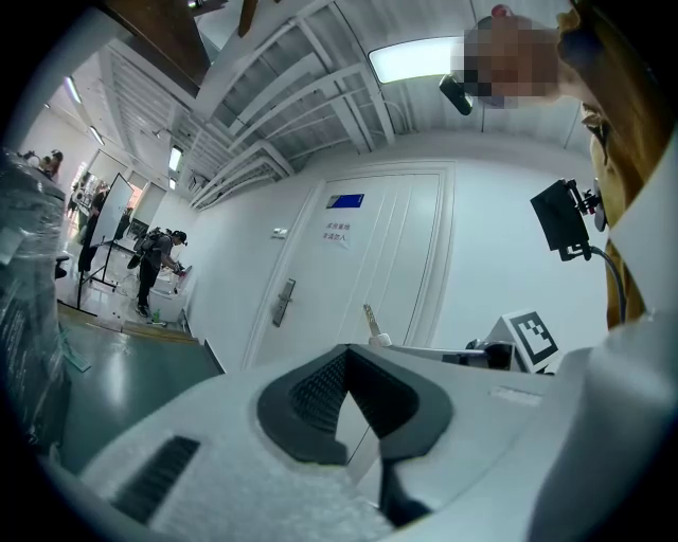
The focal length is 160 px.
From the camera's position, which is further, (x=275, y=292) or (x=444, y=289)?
(x=275, y=292)

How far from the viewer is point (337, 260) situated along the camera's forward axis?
3.078 feet

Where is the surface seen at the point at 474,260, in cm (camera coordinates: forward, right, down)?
(59.3, 58.4, -4.5)

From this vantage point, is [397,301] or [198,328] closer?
[397,301]

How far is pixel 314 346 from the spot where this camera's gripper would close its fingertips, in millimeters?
832

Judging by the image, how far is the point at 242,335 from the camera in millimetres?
1142

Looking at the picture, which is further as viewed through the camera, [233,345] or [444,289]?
[233,345]

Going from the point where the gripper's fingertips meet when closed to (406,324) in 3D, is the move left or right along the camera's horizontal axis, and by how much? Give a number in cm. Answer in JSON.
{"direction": "right", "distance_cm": 27.3}

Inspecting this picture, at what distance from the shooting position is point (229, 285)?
4.795 ft

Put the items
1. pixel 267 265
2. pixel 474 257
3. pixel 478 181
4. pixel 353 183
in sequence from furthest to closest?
pixel 267 265, pixel 353 183, pixel 478 181, pixel 474 257

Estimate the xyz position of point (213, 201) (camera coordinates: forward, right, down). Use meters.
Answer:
(2.953, -2.988, -1.615)

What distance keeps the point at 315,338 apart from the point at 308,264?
46.8 cm

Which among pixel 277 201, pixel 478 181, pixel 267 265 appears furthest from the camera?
pixel 277 201

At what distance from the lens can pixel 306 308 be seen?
0.939m

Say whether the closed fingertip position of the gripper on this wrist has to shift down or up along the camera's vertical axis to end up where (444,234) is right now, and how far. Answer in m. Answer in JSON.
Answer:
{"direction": "up", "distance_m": 0.231}

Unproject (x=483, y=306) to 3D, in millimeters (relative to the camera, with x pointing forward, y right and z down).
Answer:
(523, 579, 146)

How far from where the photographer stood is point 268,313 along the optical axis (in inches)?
42.24

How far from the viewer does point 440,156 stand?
0.828 m

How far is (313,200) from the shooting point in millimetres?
1215

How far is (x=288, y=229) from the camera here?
125.2cm

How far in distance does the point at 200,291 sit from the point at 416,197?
9.122 ft

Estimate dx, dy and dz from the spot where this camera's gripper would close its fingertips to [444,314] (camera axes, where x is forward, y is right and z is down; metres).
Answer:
(0.483, 0.419, 0.131)

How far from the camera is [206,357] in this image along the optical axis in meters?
1.318

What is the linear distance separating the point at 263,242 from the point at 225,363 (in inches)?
46.92

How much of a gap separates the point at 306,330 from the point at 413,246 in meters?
0.749

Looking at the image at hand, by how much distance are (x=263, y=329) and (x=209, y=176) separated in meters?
3.167

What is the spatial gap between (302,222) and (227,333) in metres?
1.236
